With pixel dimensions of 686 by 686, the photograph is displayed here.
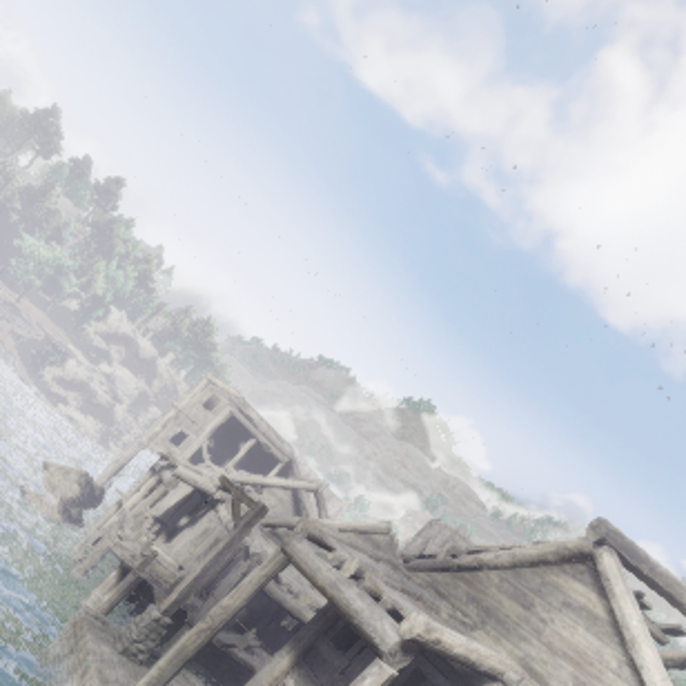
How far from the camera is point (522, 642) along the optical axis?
1142 cm

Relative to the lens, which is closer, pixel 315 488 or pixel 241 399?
pixel 315 488

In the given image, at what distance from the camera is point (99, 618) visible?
16273 millimetres

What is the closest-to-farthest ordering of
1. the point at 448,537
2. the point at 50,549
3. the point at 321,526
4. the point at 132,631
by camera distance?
1. the point at 321,526
2. the point at 132,631
3. the point at 50,549
4. the point at 448,537

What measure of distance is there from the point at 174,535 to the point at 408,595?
18.8 meters

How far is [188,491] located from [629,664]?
86.9 feet

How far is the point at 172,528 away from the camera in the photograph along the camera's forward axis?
2927 cm

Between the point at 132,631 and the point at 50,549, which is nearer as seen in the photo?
the point at 132,631

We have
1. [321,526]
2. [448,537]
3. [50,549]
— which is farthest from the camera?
[448,537]

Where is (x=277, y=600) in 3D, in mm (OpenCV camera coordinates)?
(-2091, 8208, 21373)

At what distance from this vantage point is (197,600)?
2197cm

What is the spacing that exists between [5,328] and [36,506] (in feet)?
184

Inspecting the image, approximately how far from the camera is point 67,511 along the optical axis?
33.3 meters

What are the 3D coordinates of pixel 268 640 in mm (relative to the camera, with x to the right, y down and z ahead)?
(-2622, 10438, 23311)

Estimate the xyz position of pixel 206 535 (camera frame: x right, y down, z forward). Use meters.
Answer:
(-5.15, 7.35, 25.82)

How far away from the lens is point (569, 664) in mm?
10525

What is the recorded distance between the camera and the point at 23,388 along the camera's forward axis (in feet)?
197

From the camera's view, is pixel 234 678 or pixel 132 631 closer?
pixel 132 631

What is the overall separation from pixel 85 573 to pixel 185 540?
153 inches

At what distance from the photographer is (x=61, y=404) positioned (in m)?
69.7

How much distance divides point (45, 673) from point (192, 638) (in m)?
4.25

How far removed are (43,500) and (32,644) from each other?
1591cm

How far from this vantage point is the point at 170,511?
32860 mm
